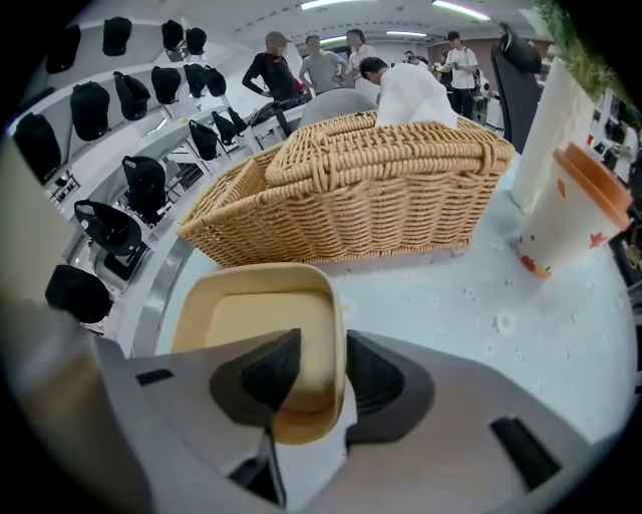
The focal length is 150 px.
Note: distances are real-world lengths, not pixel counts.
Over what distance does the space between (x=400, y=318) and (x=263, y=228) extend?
0.450 ft

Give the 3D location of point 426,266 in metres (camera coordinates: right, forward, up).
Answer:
(0.099, 0.130, -0.009)

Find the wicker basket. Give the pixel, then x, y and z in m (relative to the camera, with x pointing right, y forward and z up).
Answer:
[350,192], at (0.017, 0.092, 0.042)

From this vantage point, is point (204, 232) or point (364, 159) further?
point (204, 232)

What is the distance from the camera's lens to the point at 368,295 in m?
0.13

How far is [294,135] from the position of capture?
13.5 centimetres

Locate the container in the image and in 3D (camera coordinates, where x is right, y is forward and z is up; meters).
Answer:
(256, 322), at (-0.067, 0.137, -0.065)

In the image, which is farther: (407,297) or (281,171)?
(407,297)

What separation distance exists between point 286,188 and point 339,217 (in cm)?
4.3

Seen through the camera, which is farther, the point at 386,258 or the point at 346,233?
the point at 386,258

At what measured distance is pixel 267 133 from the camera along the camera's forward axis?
0.87m

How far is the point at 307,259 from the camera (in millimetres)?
156

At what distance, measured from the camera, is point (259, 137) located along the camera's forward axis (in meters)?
0.88

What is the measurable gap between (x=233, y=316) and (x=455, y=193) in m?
0.23

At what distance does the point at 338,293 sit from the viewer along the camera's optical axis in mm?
142

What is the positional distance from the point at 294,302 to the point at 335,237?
71mm

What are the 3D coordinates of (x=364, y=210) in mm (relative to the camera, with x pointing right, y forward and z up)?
(29, 104, 34)

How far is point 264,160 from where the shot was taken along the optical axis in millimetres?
175

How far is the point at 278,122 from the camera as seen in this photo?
0.83 meters
